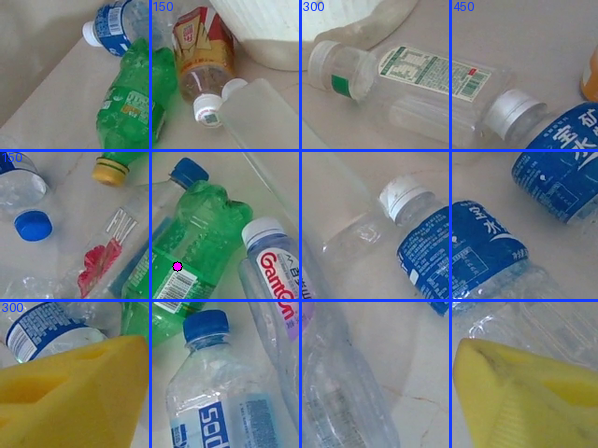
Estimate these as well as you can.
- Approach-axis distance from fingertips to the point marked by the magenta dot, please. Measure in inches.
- Approx. 6.1 inches
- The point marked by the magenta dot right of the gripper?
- No
